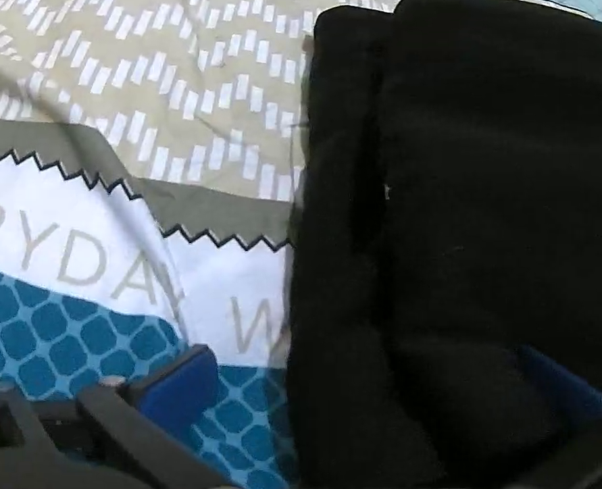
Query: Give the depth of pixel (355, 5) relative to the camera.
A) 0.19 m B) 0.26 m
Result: B
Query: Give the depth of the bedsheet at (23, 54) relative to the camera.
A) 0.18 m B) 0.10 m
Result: A
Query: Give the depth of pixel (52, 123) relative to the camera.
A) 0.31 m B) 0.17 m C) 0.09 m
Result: B
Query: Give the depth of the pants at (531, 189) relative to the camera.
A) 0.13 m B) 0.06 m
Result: A
